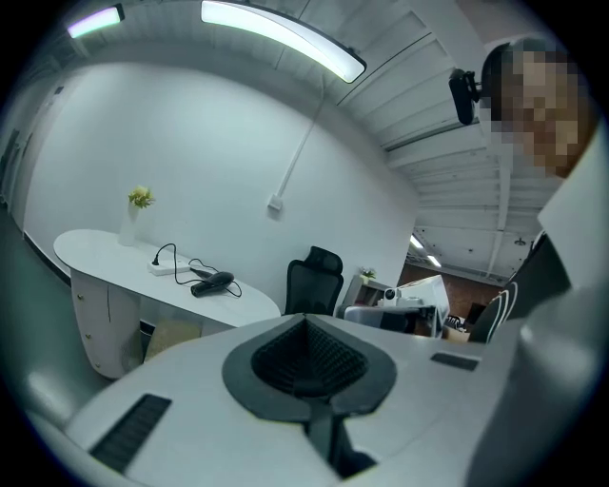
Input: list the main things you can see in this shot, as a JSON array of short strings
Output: ["white curved desk", "vase with flowers", "power strip", "black corded device", "black office chair", "ceiling lights", "black gripper", "person with blurred face", "wall outlet box with conduit"]
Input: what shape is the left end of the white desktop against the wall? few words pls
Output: rounded, smoothly curved
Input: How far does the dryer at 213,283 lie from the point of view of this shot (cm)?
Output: Approx. 58.5 centimeters.
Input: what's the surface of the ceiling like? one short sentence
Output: It's white with long parallel ridges, like corrugated panels.
